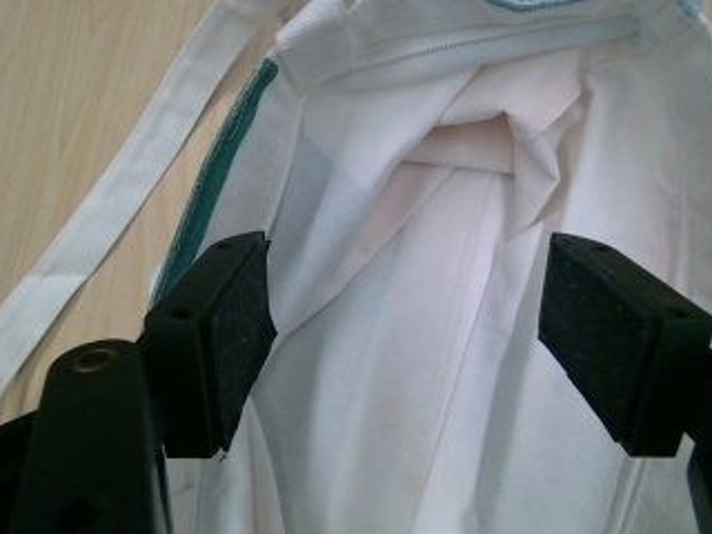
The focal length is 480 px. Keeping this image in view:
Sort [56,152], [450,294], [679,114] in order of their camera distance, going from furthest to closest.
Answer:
[56,152] → [450,294] → [679,114]

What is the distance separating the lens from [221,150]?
0.156m

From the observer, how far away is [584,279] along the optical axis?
0.089m

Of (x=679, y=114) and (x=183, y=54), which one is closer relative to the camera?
(x=679, y=114)

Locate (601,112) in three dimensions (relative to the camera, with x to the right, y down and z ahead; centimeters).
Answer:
(9.6, -6.1, 18.4)

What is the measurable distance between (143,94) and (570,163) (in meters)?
0.224

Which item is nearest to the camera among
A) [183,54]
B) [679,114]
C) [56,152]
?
[679,114]

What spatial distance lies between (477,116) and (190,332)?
0.487 ft

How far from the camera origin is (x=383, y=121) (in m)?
0.194

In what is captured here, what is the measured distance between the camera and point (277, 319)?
0.199m

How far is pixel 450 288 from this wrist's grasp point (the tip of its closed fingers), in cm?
11.3

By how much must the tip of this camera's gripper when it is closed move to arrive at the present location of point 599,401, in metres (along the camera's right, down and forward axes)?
(0.030, 0.022, -0.026)

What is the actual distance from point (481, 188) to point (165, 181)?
6.40 inches

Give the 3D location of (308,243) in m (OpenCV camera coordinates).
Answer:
(-0.019, -0.010, 0.198)

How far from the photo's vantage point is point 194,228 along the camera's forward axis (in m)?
0.157

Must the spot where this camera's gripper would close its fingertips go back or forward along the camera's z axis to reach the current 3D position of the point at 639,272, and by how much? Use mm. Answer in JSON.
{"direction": "back", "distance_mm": 26}

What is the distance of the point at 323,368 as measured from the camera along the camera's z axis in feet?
0.744

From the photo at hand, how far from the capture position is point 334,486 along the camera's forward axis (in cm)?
21.9

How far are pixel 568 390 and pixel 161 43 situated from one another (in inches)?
10.69

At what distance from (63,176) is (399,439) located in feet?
0.746

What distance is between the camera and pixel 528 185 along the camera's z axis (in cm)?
20.0

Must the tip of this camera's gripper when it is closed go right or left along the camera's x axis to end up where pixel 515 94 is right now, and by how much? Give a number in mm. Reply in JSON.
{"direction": "right", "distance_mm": 44}

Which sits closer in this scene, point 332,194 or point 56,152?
point 332,194

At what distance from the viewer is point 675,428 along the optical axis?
0.247 feet

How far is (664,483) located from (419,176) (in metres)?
0.157

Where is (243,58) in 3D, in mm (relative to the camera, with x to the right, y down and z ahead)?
(-59, -110, 257)
